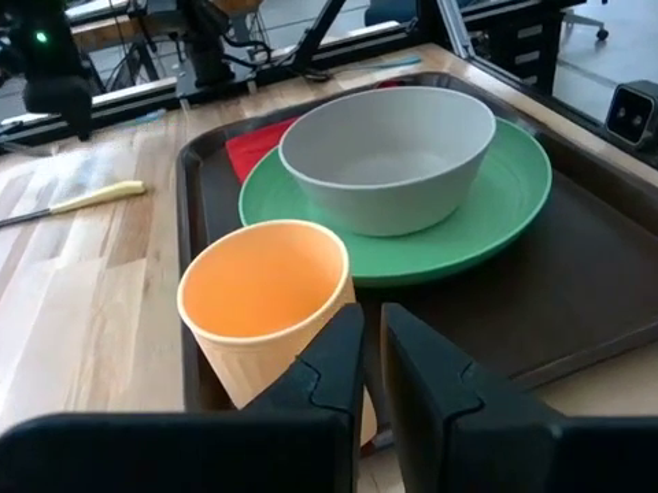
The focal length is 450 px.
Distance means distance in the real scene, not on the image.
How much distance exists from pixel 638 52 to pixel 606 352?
305.0 cm

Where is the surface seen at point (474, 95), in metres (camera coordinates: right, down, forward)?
(0.178, -0.184, 0.537)

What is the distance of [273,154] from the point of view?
43.3cm

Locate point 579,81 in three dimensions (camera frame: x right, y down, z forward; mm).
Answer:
(1359, -897, 2377)

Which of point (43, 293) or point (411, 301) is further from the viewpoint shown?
point (43, 293)

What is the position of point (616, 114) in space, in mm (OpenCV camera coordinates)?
(264, -122, 401)

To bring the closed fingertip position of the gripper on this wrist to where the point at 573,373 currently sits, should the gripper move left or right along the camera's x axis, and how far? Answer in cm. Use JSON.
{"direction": "right", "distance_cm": 11.7}

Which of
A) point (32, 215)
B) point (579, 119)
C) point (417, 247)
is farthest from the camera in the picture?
point (32, 215)

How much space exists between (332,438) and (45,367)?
0.367m

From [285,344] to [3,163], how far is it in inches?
27.08

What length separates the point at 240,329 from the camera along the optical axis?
0.859 ft

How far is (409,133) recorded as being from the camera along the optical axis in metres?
0.423

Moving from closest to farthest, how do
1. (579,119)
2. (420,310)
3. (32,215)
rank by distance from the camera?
(420,310) → (579,119) → (32,215)

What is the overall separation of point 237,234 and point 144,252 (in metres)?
0.212

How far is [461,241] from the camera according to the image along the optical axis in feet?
1.104

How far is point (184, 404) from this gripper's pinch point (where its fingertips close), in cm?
19.3

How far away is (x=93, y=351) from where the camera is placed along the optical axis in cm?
33.5

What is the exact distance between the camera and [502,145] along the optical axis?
401mm

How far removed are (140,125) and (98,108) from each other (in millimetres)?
108

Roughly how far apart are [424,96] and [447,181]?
0.133 meters

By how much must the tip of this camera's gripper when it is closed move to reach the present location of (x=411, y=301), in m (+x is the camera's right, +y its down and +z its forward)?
(0.046, 0.019, 0.201)

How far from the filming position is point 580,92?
2.279 meters

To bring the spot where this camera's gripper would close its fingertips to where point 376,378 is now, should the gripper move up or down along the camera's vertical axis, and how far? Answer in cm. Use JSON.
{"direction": "down", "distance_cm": 6.1}

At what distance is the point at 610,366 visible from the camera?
0.248 m

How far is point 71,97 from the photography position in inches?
19.71

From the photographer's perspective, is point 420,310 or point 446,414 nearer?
point 446,414
